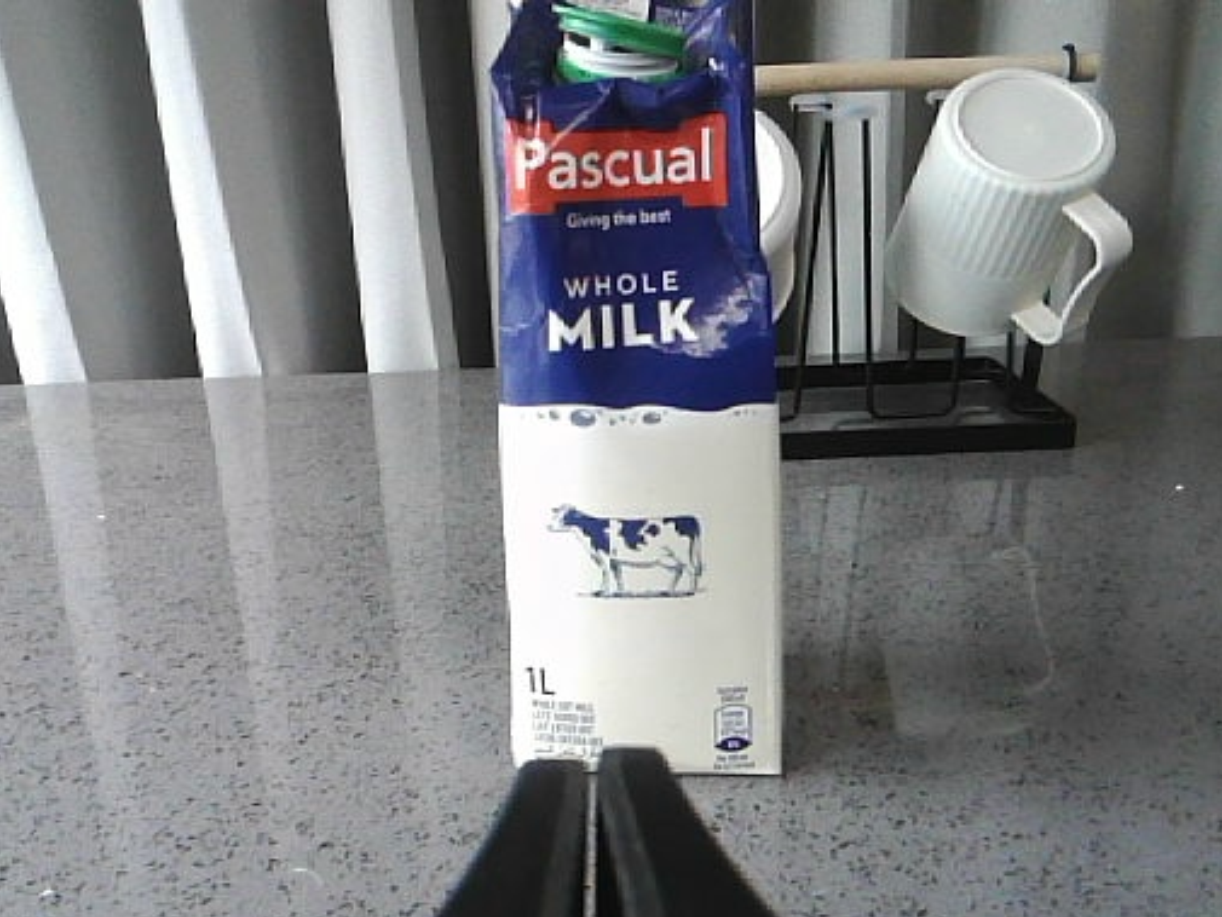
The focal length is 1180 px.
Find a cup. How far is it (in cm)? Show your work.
Pixel: (1017, 156)
Edge pixels: (915, 171), (1128, 253)
Apparent size = sqrt((1128 - 915)**2 + (253 - 171)**2) = 228 px
True size ~ 10.0 cm
Depth = focal length * true size / apparent size = 1180 * 10.0 / 228 = 51.8 cm
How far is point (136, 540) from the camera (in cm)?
51.5
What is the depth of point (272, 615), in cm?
43.8
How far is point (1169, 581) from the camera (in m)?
0.438
